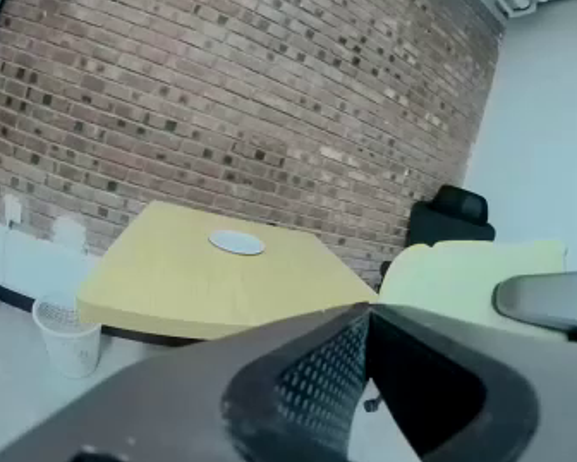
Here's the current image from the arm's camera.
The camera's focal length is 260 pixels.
Q1. what is distance of the spot at pixel (497, 160) to the camera
(Unit: centimeters) Roughly is fine. Use a full sentence.
A1. The spot at pixel (497, 160) sits 130 cm from the camera.

Q2. what is distance of the spot at pixel (394, 145) to the camera
(Unit: centimeters) Roughly is fine. Use a full sentence.
A2. The spot at pixel (394, 145) sits 129 cm from the camera.

Q3. what is distance of the spot at pixel (308, 64) to the camera
(Unit: centimeters) Roughly is fine. Use a full sentence.
A3. The spot at pixel (308, 64) sits 105 cm from the camera.

